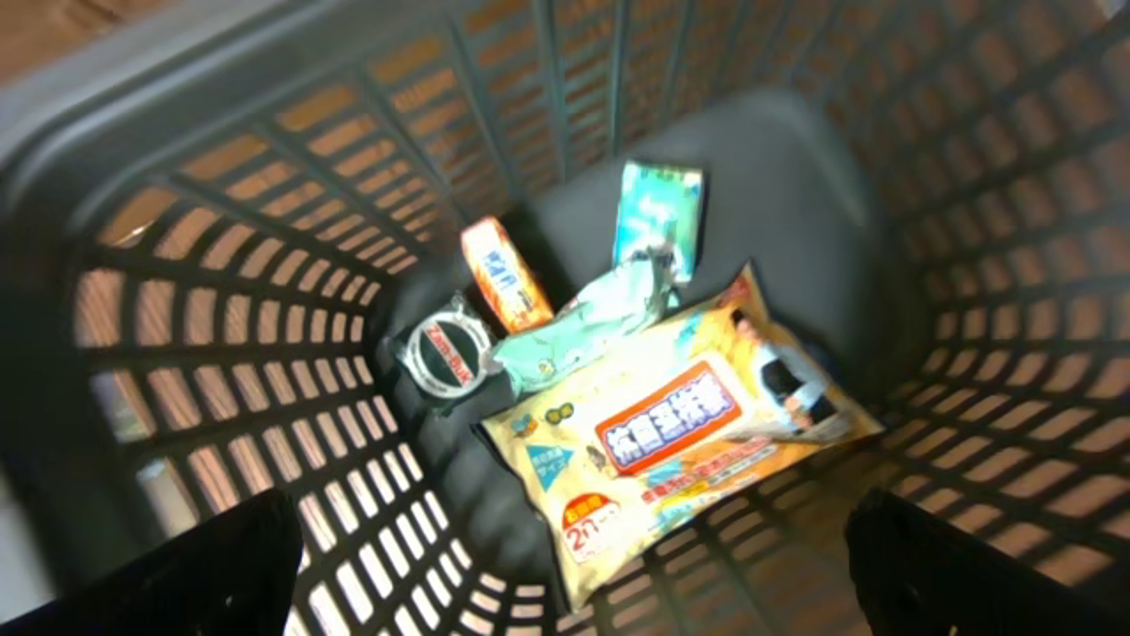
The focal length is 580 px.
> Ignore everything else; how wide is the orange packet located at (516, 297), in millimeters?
31
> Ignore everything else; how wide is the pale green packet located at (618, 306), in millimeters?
38
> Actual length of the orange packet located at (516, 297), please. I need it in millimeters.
72
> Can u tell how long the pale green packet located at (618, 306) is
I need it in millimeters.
119
